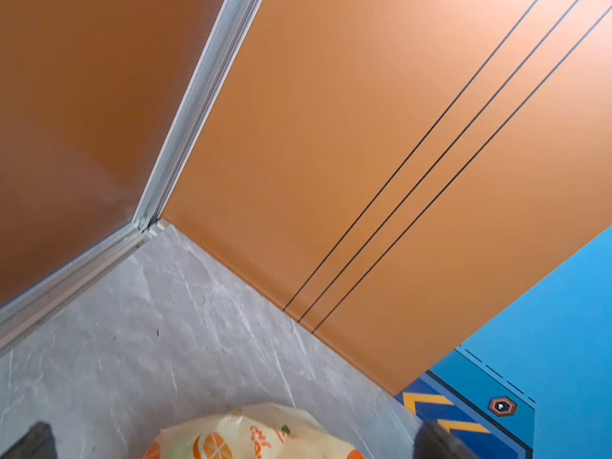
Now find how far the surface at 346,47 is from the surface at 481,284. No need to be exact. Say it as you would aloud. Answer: seventeen inches
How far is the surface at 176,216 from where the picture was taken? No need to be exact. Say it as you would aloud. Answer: twenty-nine inches
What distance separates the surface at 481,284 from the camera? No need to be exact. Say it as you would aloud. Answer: twenty-seven inches
